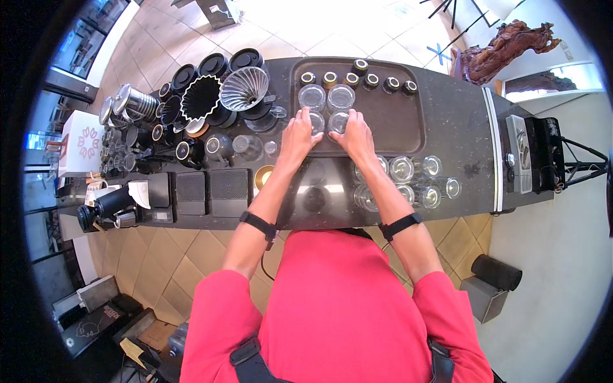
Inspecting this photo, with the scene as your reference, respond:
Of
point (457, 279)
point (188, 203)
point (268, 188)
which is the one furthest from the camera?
point (457, 279)

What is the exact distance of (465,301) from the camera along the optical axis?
0.233 metres

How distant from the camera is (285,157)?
41.5 cm

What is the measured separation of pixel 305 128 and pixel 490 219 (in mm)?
2351

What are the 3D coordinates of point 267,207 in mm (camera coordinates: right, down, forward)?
(-106, 26, 366)

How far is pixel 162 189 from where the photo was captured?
1.816 ft

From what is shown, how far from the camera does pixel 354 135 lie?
16.84 inches

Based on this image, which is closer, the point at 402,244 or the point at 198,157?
the point at 402,244

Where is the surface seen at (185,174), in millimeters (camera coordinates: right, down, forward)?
(-477, -66, 563)

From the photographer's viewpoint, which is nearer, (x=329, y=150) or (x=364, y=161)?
(x=364, y=161)

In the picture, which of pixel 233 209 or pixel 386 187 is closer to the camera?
pixel 386 187

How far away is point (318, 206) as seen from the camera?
125.7 cm

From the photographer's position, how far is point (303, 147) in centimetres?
42.4

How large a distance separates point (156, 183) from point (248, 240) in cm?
57.2

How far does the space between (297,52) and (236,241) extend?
1733 mm

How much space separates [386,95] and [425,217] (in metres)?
0.465

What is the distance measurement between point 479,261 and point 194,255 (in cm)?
277.4

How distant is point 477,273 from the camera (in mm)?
1468

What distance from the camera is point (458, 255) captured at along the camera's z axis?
1630 millimetres

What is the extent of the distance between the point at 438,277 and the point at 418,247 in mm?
69

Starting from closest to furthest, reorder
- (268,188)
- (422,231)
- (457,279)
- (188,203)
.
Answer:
(422,231) → (268,188) → (188,203) → (457,279)

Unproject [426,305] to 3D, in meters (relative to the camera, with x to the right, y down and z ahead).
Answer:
(0.159, 0.171, 0.237)

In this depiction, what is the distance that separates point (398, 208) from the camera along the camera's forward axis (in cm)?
36.7
